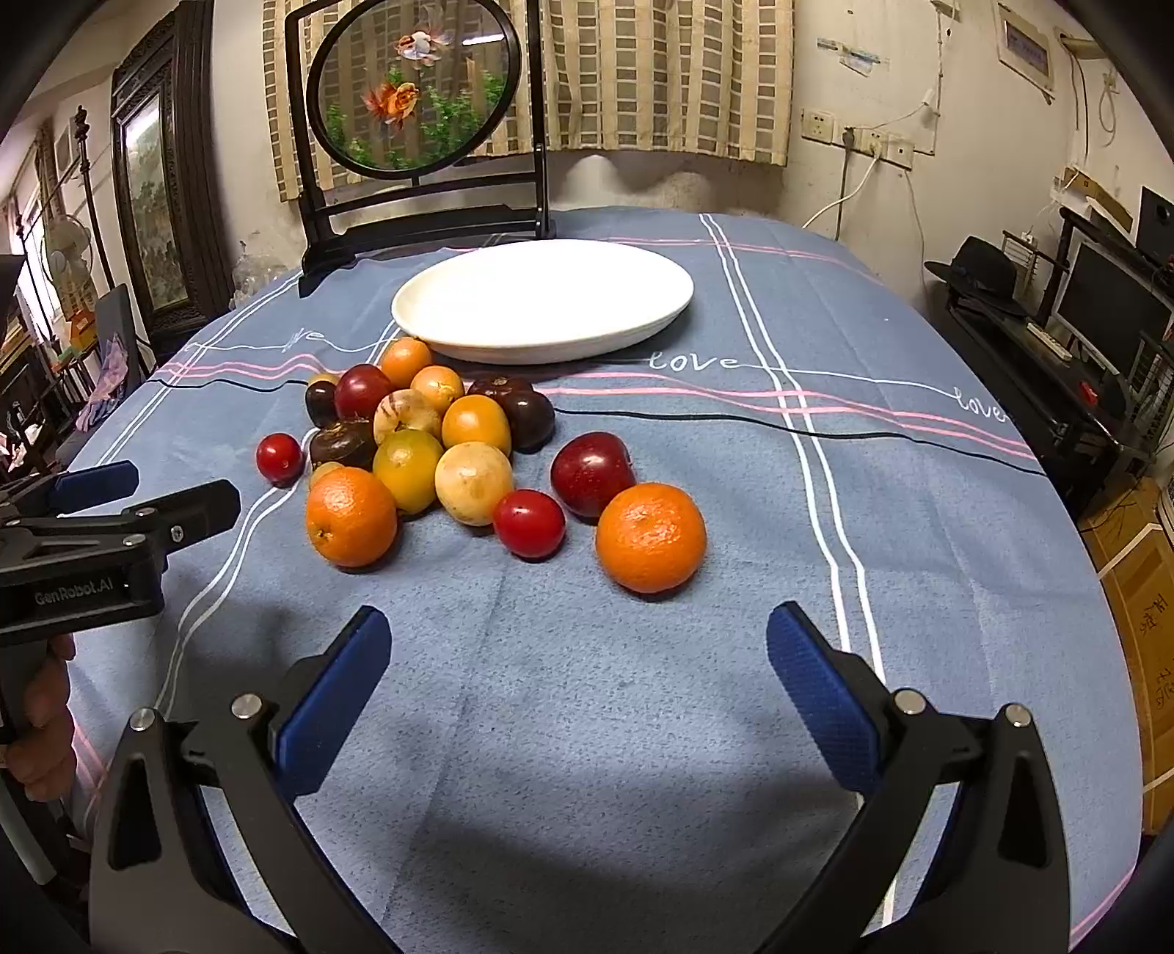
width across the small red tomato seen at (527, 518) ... 3.1 cm
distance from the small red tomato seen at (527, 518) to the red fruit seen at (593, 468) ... 3.6 cm
